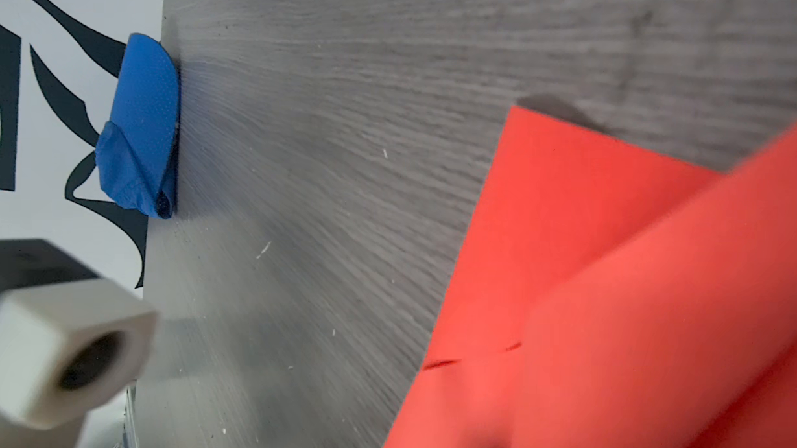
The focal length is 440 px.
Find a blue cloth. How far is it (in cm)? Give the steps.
Pixel: (135, 152)
Endpoints: (134, 208), (140, 33)
Size in pixels = sqrt((140 - 134)**2 + (208 - 33)**2) = 175 px
Actual size ~ 15.2 cm
Depth = focal length * actual size / size in pixels = 440 * 15.2 / 175 = 38.2 cm
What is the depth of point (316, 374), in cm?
16.4
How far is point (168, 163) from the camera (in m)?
0.389
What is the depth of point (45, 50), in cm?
49.3
